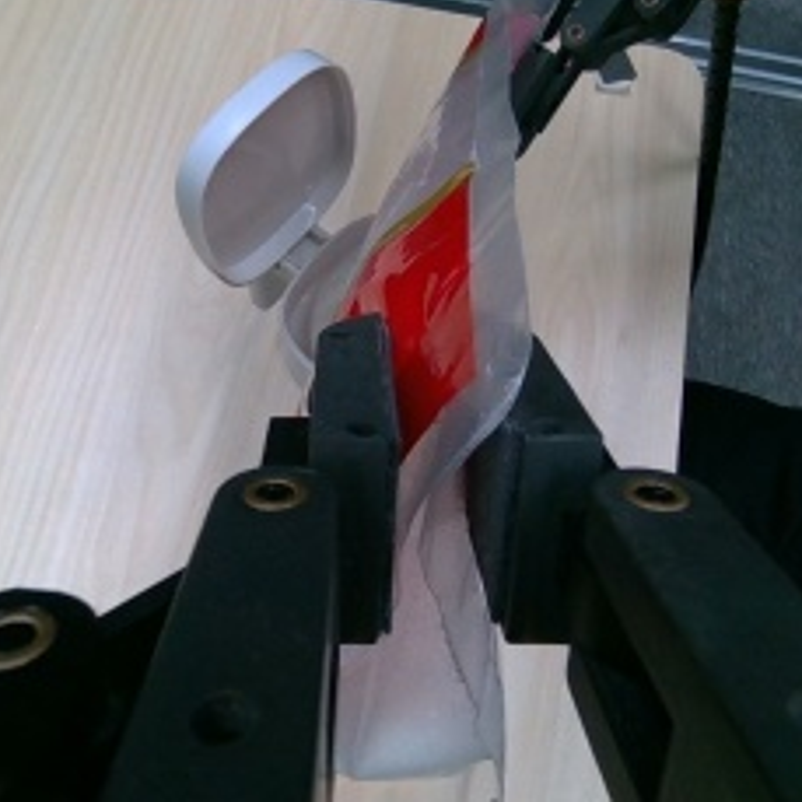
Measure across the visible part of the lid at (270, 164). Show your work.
Actual size: about 7.4 cm
Opposite edges: (194, 241), (348, 87)
Apparent size = sqrt((348 - 194)^2 + (241 - 87)^2) = 218 px
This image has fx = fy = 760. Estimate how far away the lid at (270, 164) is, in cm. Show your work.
Distance from the camera = focal length * actual size / apparent size = 760 * 7.4 / 218 = 25.8 cm
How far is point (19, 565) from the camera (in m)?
0.358
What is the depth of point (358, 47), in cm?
46.1
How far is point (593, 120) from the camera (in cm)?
44.4
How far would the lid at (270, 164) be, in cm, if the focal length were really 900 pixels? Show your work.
Distance from the camera = focal length * actual size / apparent size = 900 * 7.4 / 218 = 30.6 cm
